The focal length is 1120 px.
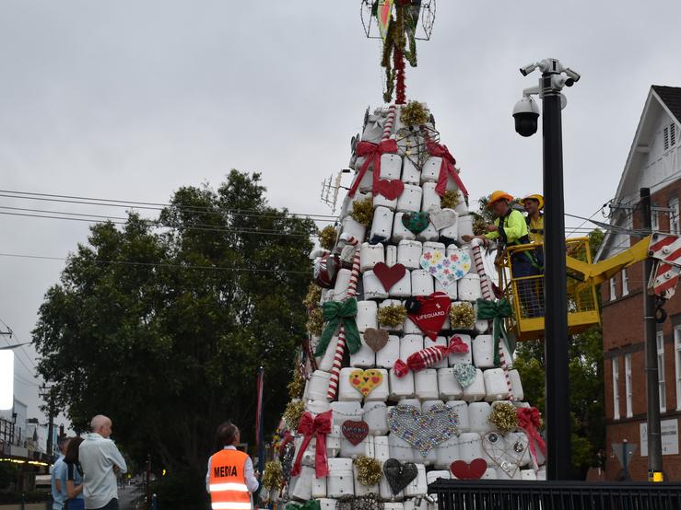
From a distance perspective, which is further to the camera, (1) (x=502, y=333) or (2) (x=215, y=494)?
(1) (x=502, y=333)

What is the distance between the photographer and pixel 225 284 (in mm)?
34243

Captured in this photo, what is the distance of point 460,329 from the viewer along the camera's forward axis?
13760 millimetres

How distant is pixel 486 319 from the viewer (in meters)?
13.9

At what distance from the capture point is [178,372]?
109 ft

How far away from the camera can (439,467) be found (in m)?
13.3

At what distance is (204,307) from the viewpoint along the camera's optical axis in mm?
33037

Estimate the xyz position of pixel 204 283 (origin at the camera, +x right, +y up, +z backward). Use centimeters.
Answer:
(-409, -87, -3370)

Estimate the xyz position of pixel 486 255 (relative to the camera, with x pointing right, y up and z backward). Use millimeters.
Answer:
(1883, -6, -14393)

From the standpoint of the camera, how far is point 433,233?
46.5 ft

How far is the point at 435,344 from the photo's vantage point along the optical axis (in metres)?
13.6

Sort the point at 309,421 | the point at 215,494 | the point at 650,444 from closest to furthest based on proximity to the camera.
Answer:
the point at 215,494 → the point at 309,421 → the point at 650,444

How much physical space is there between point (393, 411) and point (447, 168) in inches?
131

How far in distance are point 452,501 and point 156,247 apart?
27.0 meters

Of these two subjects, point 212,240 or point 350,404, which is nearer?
point 350,404

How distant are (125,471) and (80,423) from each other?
2316cm

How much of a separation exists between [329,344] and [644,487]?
6045 millimetres

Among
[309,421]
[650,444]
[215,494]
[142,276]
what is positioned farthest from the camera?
[142,276]

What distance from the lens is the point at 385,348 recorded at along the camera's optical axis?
44.3 ft

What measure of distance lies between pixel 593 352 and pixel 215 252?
852 inches

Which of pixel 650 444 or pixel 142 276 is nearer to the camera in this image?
pixel 650 444

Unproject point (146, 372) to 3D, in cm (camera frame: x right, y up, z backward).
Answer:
(-569, -346, -3308)

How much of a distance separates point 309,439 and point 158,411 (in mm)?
22709
